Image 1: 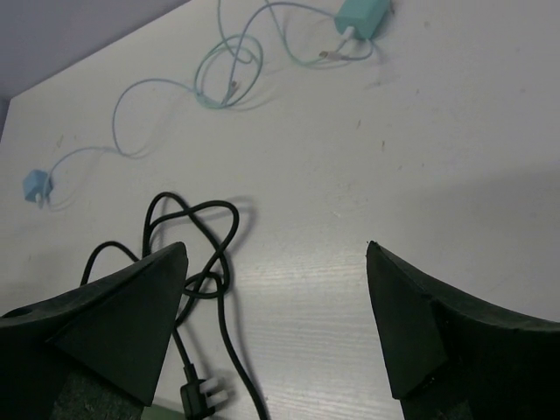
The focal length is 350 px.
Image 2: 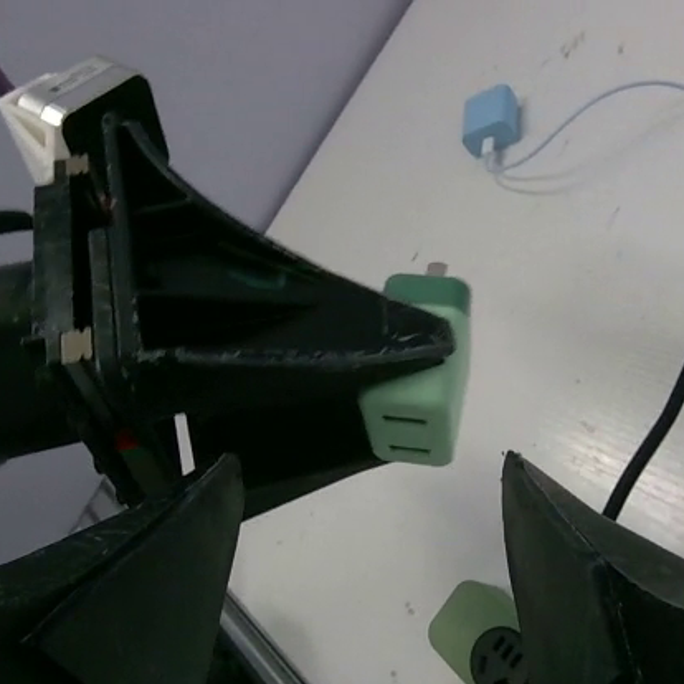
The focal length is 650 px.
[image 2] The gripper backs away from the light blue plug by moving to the left.
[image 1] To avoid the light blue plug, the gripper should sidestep left.
